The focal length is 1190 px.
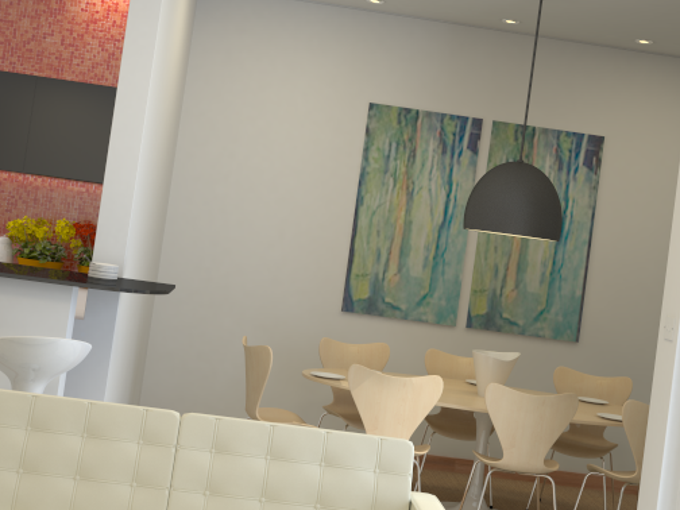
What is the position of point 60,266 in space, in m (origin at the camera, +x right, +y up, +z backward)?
(-1.86, -0.07, -7.97)

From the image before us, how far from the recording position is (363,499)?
397 centimetres

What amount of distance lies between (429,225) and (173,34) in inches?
101

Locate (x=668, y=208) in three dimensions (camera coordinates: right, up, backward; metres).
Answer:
(2.40, 0.34, -8.70)

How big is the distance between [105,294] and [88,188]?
2.59 metres

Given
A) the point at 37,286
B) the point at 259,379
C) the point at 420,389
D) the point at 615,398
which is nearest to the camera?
the point at 37,286

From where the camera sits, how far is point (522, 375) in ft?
28.4

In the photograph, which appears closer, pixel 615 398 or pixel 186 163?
pixel 615 398

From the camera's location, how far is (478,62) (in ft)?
28.1

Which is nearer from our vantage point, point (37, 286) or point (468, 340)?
point (37, 286)

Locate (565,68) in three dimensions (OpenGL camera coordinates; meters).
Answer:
(1.65, 1.36, -8.61)

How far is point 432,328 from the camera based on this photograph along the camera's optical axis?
860cm

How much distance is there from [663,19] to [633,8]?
31cm

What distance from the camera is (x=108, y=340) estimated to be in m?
5.97

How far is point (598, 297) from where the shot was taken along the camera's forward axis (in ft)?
28.5

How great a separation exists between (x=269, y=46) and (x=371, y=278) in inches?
71.2

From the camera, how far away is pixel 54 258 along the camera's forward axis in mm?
7972

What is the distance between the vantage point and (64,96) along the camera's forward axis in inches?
316

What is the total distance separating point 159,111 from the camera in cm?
670

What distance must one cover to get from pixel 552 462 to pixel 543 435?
0.34m

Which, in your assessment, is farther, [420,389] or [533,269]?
[533,269]

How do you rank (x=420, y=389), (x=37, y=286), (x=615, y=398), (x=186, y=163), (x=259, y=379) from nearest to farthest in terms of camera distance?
(x=37, y=286) < (x=420, y=389) < (x=259, y=379) < (x=615, y=398) < (x=186, y=163)

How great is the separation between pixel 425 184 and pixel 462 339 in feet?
3.75
